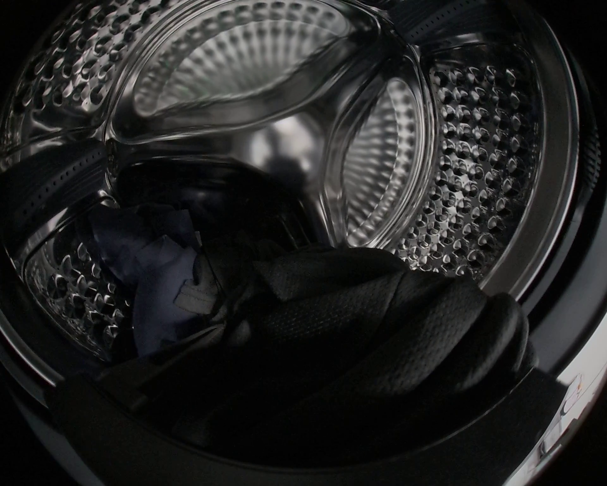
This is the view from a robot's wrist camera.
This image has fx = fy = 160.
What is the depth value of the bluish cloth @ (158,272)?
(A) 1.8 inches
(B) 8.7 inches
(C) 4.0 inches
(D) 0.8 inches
C
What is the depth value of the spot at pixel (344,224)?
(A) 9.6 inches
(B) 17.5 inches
A
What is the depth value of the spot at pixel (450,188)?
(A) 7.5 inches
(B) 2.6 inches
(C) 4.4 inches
A
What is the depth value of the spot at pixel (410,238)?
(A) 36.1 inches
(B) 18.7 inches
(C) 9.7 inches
C
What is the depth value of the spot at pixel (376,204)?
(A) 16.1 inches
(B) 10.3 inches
B
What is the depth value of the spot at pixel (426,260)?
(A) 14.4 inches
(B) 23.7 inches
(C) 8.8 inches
C
